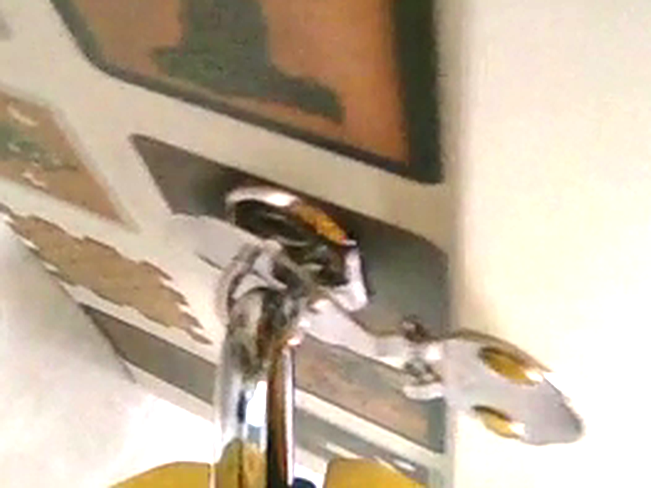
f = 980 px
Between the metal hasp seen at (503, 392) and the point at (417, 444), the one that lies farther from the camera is the point at (417, 444).
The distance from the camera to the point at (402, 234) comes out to 6.7 centimeters.
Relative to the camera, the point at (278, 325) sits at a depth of 7.9 centimeters.
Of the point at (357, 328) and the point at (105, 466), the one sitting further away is the point at (105, 466).
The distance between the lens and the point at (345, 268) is 7.4 centimeters.
